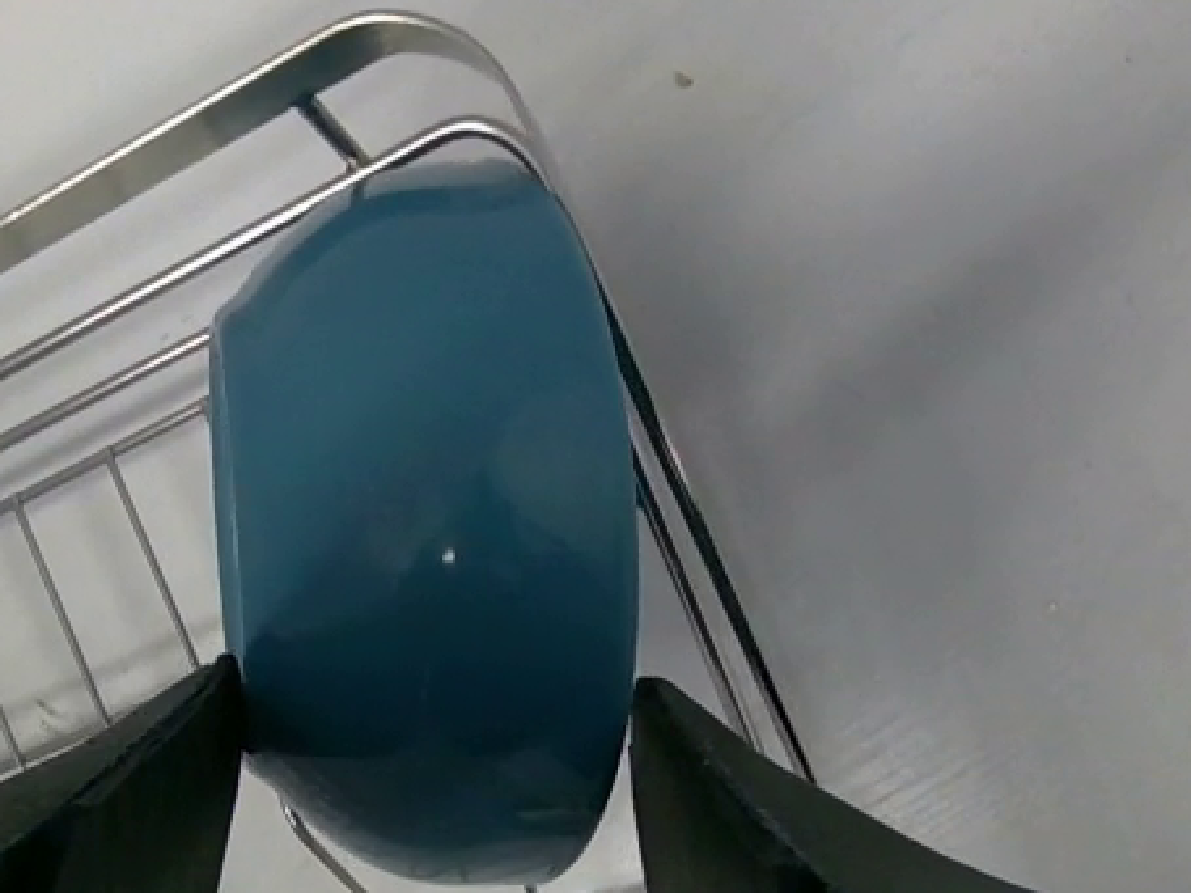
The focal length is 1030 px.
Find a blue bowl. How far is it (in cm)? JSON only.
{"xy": [420, 412], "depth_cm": 12.7}
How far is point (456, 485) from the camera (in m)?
0.13
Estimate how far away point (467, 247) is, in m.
0.13
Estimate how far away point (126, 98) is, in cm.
26.7
